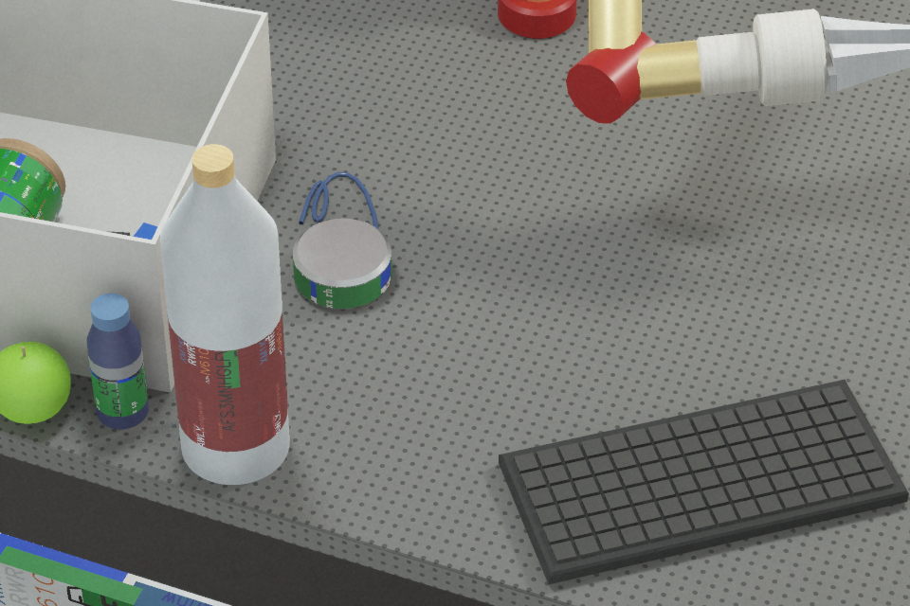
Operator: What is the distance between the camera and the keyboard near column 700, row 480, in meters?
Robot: about 1.95 metres
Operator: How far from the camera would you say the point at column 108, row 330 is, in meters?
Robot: about 1.94 metres
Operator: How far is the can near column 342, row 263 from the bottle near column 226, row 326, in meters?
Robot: about 0.27 metres
